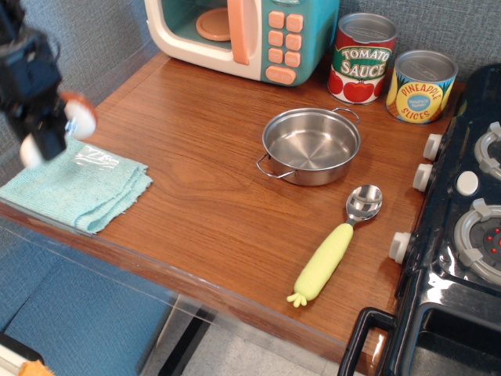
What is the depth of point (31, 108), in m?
0.429
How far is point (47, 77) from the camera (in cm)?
41.6
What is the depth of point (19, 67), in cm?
39.1
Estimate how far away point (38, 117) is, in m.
0.411
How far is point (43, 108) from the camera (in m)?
0.412
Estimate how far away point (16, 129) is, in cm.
43.2
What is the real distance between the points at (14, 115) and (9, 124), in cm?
1.3
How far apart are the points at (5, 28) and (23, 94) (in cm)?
5.5
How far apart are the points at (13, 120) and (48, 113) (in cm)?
3.5
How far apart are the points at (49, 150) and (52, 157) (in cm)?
0.9
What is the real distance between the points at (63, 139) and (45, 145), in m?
0.024
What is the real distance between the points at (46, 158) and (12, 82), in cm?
7.8
